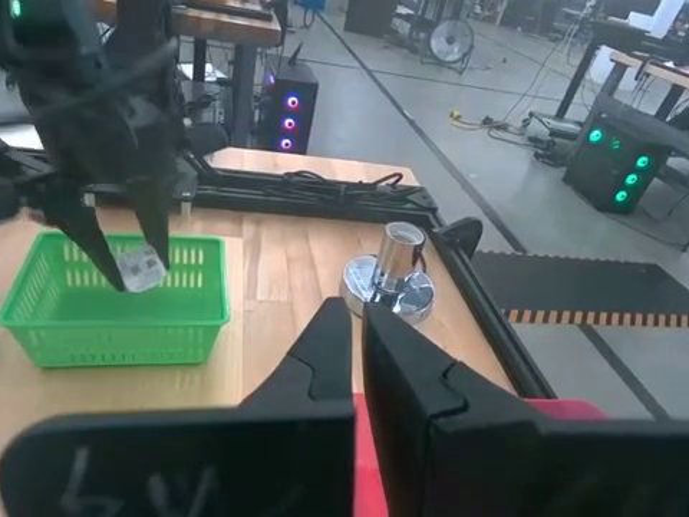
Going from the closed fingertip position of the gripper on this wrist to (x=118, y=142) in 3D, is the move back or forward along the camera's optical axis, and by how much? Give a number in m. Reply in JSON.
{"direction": "forward", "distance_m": 0.155}

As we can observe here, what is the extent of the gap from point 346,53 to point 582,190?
299.7cm

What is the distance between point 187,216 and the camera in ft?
1.77

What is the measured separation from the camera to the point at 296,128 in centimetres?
255.8

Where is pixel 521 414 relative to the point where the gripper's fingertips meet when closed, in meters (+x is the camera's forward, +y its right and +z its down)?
(-0.049, 0.018, 0.002)

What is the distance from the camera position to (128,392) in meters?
0.34

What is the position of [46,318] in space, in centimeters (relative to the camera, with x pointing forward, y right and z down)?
(35.9, -23.9, 4.8)

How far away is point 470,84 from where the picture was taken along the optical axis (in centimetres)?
453.4

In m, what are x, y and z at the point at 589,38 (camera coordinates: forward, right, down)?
(3.659, 1.894, -1.710)

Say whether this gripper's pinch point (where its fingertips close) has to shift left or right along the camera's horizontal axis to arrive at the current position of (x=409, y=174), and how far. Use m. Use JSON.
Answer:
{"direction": "right", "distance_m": 0.091}

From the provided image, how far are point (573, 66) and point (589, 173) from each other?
1373 mm

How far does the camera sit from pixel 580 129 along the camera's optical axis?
3.50 metres

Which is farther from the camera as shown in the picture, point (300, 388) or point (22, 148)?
point (22, 148)

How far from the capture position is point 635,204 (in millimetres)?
3187

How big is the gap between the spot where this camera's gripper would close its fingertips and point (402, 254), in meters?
0.35

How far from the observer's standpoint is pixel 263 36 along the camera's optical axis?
5.255ft

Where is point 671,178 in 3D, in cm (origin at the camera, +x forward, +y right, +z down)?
(317.3, 216.8, -53.0)

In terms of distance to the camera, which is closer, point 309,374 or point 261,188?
point 309,374

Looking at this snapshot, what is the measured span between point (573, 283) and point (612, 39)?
232.2 centimetres

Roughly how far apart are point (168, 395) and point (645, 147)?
132.83 inches

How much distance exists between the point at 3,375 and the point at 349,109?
144.63 inches

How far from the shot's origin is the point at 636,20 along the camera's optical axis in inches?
134.68

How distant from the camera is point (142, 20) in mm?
281

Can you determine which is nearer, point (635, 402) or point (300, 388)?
point (300, 388)

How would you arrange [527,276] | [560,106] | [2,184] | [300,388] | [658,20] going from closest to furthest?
1. [300,388]
2. [2,184]
3. [527,276]
4. [658,20]
5. [560,106]

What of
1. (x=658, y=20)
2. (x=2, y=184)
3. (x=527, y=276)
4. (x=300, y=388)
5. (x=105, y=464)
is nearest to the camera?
(x=105, y=464)

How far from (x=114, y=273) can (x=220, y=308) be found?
0.08 metres
